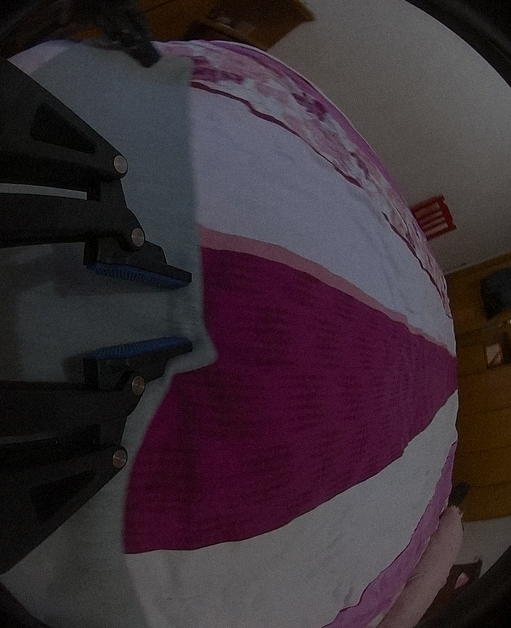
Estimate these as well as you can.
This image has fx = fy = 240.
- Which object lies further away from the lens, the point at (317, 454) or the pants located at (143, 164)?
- Farther: the point at (317, 454)
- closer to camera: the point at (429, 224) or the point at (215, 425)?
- The closer one is the point at (215, 425).
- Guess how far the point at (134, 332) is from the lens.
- That's 9.7 centimeters.
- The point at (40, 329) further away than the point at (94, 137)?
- yes
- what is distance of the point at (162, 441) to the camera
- Roughly 9.0 centimeters.
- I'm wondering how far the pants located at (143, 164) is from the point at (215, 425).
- Just about 15.1 centimeters.
